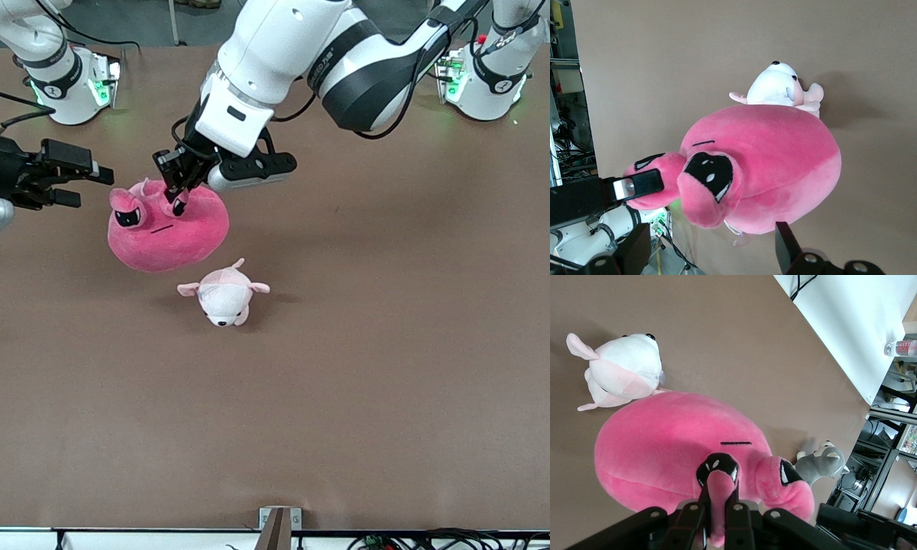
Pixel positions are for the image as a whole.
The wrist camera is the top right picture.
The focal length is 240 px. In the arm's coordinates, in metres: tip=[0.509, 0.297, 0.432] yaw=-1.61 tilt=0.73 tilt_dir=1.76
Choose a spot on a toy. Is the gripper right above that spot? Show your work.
Toy: pixel (775, 165)
Where the gripper would land: (735, 213)
Offset right in the image ≈ 0.019 m
Offset up in the image ≈ 0.037 m
Image right, in the arm's axes = (cos(yaw), sin(yaw)) = (cos(-1.61), sin(-1.61)) = (-0.039, -0.999)
Image up, in the arm's axes = (-sin(yaw), cos(yaw)) = (0.999, -0.039)
Move = offset right * image right + offset up * image up = 0.019 * (-0.039, -0.999) + 0.037 * (0.999, -0.039) = (0.036, -0.020) m
Goal = tip + move = (0.509, 0.297) + (0.036, -0.020) = (0.545, 0.277) m
Length of the move = sqrt(0.036^2 + (-0.020)^2) = 0.041 m
Lined up (within 0.02 m)? 0.041 >= 0.02, so no
